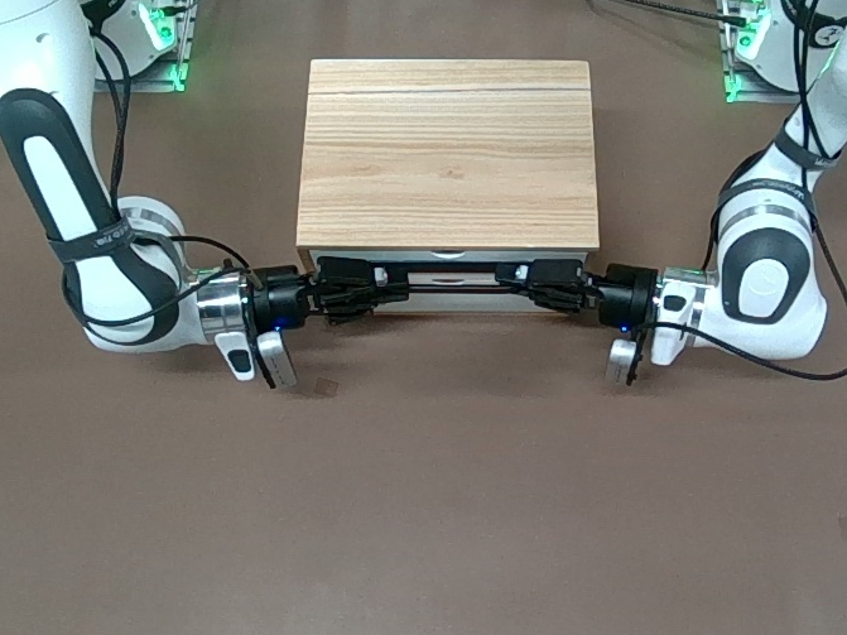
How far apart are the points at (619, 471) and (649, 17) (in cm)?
73.8
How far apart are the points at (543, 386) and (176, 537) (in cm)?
51.5
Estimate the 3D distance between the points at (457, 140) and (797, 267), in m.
0.411
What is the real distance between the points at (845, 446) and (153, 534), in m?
0.905
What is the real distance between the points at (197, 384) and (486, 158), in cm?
48.9
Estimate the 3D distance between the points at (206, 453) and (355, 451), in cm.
19.6
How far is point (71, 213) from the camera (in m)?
0.734
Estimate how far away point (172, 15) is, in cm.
129.5
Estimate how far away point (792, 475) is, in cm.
107.1
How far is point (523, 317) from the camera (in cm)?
113.7
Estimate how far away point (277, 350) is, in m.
0.885
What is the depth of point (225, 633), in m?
1.008
